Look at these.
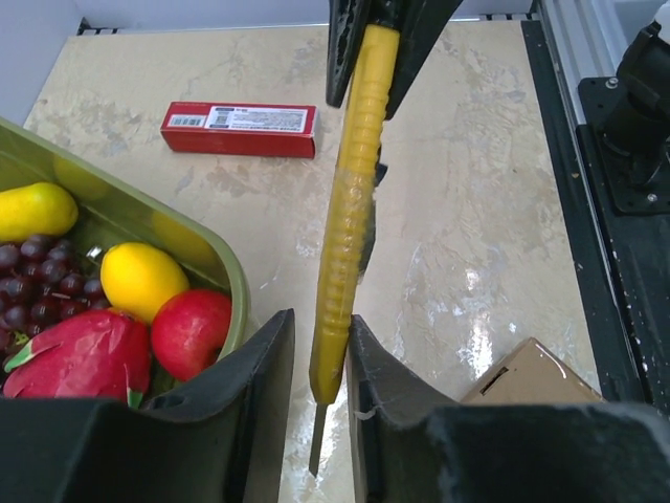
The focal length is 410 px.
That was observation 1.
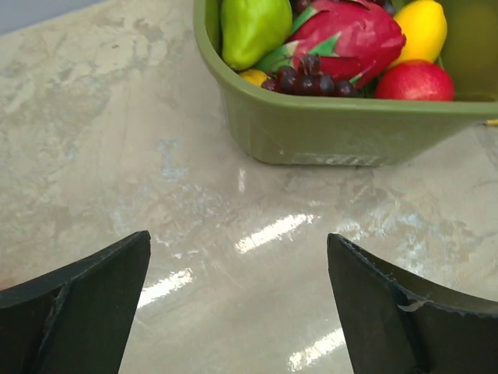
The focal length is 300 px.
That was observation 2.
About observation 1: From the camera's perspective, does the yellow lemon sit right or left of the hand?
Left

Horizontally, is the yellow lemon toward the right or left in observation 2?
Right

